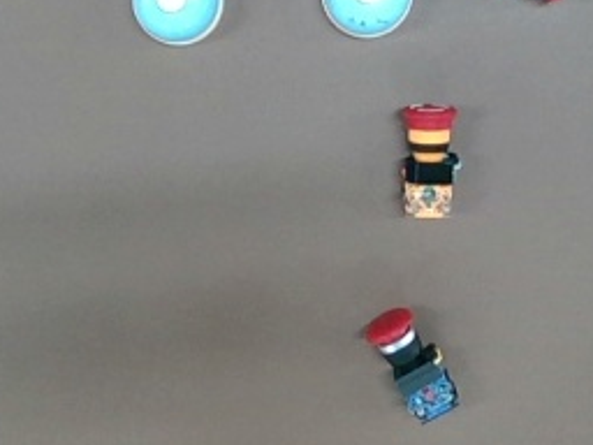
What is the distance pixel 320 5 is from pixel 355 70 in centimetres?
5.2

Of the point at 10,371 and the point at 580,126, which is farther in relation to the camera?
the point at 10,371

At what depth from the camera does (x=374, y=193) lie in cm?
65.4

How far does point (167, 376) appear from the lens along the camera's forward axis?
0.694 metres

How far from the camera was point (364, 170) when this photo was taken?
2.137ft

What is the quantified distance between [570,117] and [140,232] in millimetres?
325

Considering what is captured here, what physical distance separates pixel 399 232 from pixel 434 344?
86 millimetres

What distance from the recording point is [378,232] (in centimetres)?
66.0

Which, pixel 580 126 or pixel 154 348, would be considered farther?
pixel 154 348

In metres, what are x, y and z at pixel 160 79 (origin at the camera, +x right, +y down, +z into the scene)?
(-0.098, -0.104, 0.648)

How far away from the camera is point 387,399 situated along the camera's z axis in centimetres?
68.6

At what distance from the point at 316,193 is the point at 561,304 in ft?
0.653

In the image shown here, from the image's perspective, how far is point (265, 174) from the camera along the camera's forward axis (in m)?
0.657

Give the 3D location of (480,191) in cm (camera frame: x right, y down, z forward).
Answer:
(13.4, -2.3, 64.8)

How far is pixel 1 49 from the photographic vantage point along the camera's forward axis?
65.1cm

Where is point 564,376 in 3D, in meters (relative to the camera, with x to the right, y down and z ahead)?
(0.200, 0.114, 0.673)

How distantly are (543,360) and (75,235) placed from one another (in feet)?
1.184

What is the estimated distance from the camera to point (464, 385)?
2.230ft

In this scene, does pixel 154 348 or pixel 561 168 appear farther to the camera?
pixel 154 348

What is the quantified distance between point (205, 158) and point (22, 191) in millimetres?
140

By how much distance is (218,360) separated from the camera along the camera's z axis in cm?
68.9
